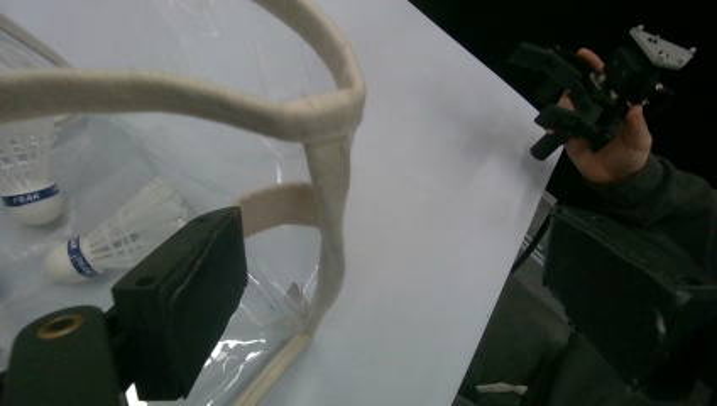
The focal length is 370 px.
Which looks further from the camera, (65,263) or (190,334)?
(65,263)

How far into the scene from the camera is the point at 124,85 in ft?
0.23

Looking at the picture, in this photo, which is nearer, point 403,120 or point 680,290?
point 680,290

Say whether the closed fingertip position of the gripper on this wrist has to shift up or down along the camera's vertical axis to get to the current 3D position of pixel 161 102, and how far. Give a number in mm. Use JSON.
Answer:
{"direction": "up", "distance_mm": 28}

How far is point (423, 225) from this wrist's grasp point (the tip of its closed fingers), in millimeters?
255

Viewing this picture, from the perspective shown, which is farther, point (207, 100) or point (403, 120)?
point (403, 120)

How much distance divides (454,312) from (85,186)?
0.30 m

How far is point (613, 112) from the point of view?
1.219ft

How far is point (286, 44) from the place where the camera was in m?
0.42

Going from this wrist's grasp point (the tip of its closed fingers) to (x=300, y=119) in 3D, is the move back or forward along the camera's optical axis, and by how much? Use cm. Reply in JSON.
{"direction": "back", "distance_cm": 3.9}

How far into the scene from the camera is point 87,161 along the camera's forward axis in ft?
0.84

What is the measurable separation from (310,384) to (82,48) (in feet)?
1.07

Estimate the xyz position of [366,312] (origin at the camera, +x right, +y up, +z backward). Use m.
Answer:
(0.006, -0.085, -0.286)

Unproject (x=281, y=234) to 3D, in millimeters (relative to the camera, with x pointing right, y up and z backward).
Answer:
(-61, -25, -292)

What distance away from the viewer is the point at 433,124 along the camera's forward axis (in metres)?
0.46

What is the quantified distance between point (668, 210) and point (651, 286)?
48.9 cm

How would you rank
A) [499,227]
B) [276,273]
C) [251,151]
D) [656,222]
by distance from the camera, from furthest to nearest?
1. [656,222]
2. [499,227]
3. [251,151]
4. [276,273]

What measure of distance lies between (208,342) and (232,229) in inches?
1.01

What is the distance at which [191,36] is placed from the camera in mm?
364

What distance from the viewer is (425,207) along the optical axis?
377 millimetres

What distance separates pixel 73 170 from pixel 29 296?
88mm

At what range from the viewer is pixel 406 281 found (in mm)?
318

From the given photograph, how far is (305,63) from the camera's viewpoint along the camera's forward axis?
0.42 meters

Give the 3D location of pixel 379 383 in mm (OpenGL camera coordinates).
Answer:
(15, -129, -261)

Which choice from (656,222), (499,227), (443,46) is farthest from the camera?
(443,46)

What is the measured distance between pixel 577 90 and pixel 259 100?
1.400 feet

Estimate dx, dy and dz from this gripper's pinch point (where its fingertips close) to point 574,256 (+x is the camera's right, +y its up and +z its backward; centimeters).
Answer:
(3.9, -0.4, 3.2)
